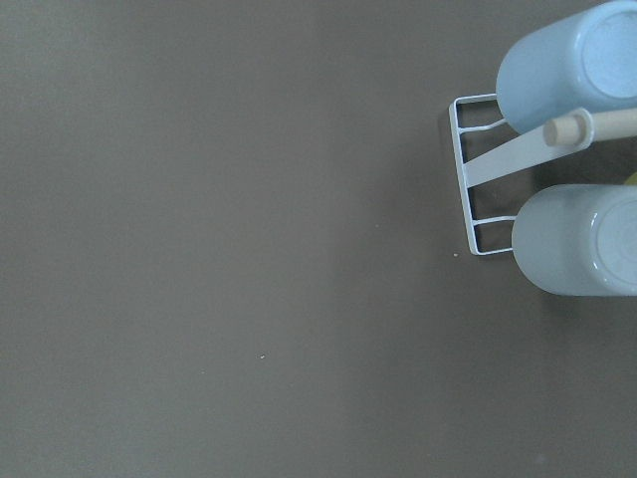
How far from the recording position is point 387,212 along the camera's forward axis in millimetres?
391

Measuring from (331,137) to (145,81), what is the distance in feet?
0.533

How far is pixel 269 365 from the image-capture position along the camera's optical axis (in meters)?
0.386

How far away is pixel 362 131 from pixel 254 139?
0.092 meters

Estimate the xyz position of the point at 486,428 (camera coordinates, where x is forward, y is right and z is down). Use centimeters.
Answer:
(39.1, 14.1, 15.8)

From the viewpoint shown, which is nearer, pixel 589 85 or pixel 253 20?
pixel 589 85

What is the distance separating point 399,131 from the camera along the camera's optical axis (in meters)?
0.393

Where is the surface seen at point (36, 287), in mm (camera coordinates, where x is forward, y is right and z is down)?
(381, -233, 38)

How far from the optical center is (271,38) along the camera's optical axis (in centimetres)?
39.0

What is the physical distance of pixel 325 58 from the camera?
0.392 m

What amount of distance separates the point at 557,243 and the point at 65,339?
14.68 inches

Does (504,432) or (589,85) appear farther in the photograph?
(504,432)

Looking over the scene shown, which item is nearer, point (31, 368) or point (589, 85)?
point (589, 85)

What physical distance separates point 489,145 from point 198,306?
0.280 metres

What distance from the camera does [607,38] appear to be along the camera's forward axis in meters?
0.237

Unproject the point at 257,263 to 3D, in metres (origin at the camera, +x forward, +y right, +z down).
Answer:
(0.387, -0.052, 0.018)

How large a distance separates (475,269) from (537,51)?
0.600 ft

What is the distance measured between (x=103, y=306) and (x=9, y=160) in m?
0.143

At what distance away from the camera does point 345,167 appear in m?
0.391

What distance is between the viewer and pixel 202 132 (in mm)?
388

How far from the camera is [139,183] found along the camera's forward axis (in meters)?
0.385
